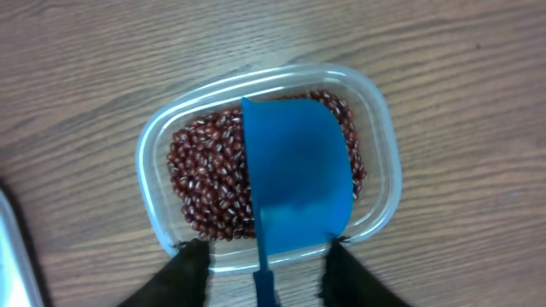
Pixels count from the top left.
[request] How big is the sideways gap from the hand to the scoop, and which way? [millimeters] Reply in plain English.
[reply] The lateral offset of the scoop from the gripper fingertips is 12 mm right.
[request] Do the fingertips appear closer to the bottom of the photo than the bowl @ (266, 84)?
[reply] Yes.
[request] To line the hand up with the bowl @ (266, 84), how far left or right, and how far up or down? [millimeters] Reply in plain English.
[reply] The gripper is lined up with the bowl once it moves 3 mm left and 38 mm up.
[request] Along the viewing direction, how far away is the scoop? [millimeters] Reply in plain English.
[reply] From the lens, the scoop is about 123 mm away.
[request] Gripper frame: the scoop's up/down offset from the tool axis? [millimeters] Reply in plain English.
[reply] In the gripper's frame, the scoop sits relative to its pointing line, up or down, at 16 mm up.
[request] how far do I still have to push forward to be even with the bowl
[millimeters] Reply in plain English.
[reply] Looking down the gripper's axis, the fingertips are behind the bowl by 98 mm.
